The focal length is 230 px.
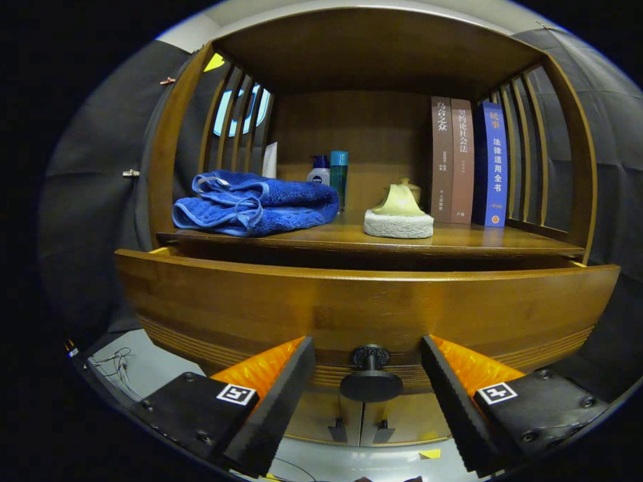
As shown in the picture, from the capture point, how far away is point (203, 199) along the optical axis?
26.1 centimetres

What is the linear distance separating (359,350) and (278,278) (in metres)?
0.074

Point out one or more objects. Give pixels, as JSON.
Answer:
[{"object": "worktop", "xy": [463, 238]}]

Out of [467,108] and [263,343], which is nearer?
[263,343]

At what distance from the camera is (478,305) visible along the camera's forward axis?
11.5cm

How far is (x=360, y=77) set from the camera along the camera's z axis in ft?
1.275

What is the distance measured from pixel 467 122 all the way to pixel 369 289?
1.260ft

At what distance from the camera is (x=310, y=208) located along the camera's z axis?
0.982 feet

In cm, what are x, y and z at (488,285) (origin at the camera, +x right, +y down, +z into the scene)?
(10.1, 3.1, 11.1)

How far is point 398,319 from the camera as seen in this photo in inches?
4.99

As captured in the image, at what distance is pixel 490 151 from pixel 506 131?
0.107m

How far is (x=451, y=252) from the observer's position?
168 mm

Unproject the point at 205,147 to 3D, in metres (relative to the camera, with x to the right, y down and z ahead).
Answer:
(-0.195, -0.167, 0.305)

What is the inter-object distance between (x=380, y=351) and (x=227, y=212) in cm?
19.9

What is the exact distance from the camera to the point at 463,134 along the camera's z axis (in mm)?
296

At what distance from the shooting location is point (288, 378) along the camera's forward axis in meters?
0.090

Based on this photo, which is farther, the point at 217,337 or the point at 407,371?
the point at 217,337

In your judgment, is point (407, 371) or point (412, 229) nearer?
point (407, 371)
